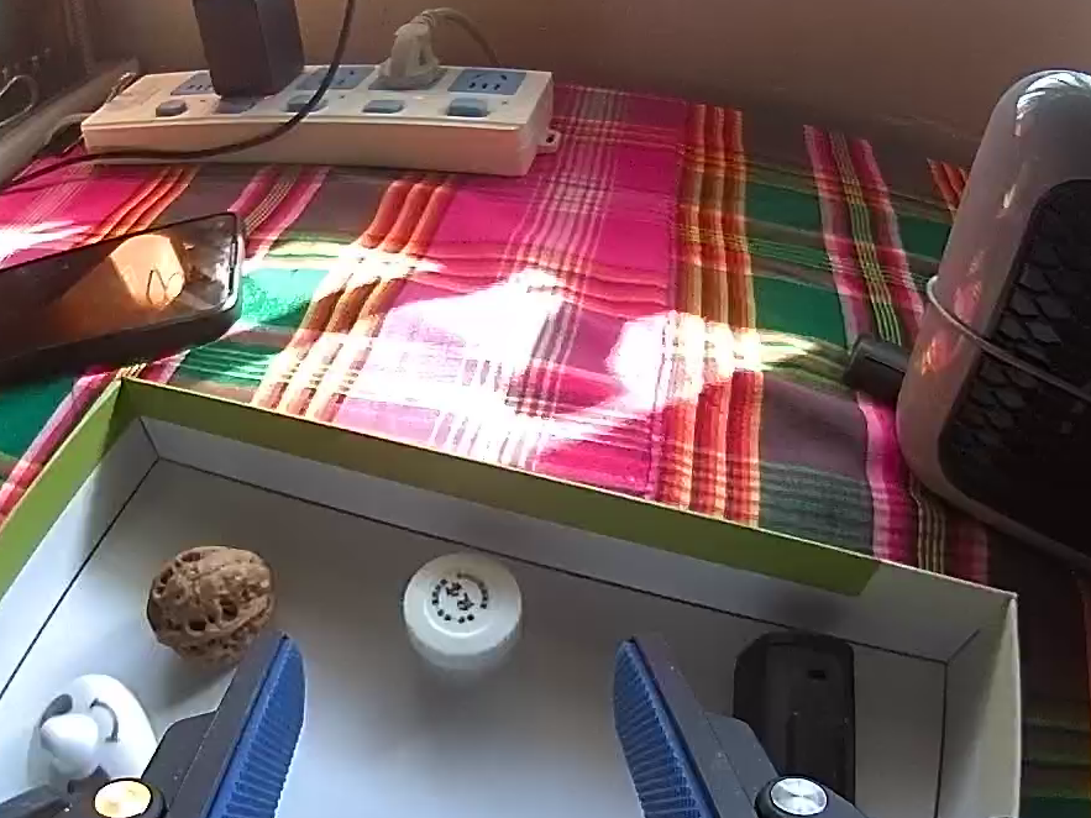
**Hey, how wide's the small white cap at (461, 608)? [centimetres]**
2.6

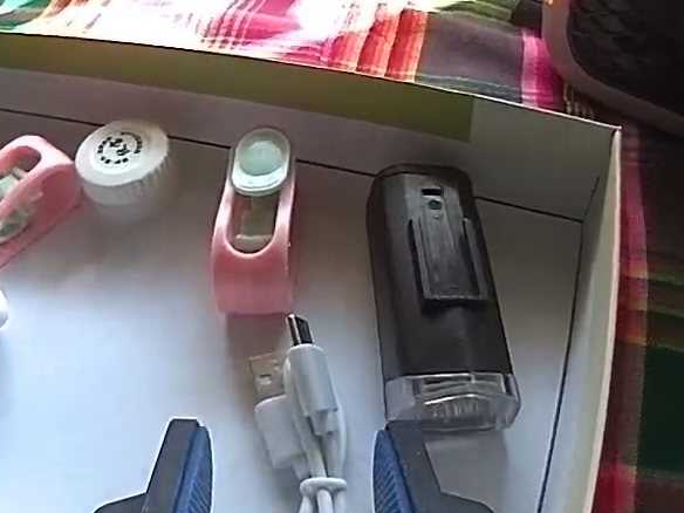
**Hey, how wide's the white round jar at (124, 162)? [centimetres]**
2.7

